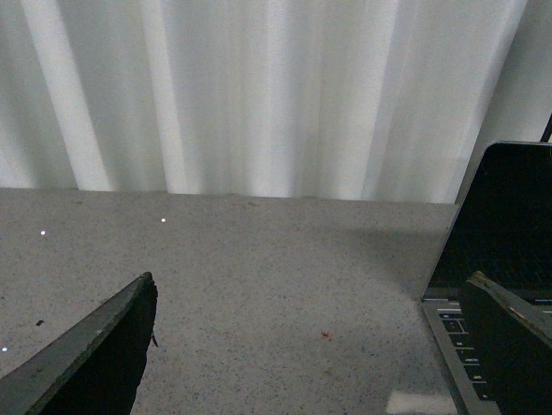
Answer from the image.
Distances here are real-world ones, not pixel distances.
> Estimate the distance that separates the spot at pixel (472, 65) and the spot at pixel (83, 173). A rough figure will do. Say it as you would aloud.
six hundred twenty-four millimetres
> Does the spot at pixel (405, 159) appear deeper in the image than the spot at pixel (472, 65)? True or false?
true
> Compare the depth of the spot at pixel (83, 173) and the spot at pixel (77, 380); which is closer to the camera?
the spot at pixel (77, 380)
> What's the range from the camera to the spot at pixel (196, 213)? A rough figure will do. Say it as you would aloud.
five hundred ninety-seven millimetres
> Camera distance of the spot at pixel (50, 80)? A rough figure will do. Say it as you would aloud.
five hundred thirty-three millimetres
